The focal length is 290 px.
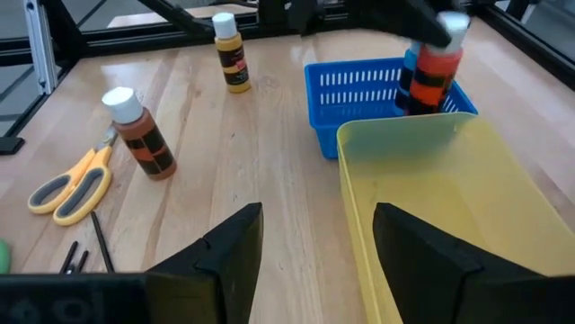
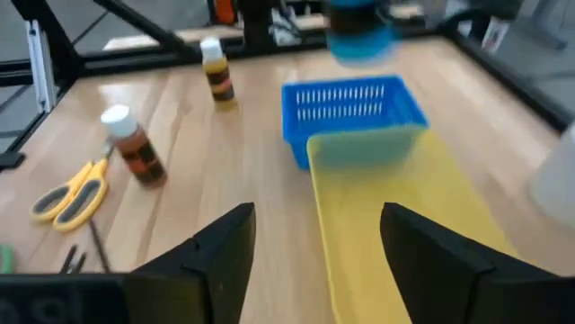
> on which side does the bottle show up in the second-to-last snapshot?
left
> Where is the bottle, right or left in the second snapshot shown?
left
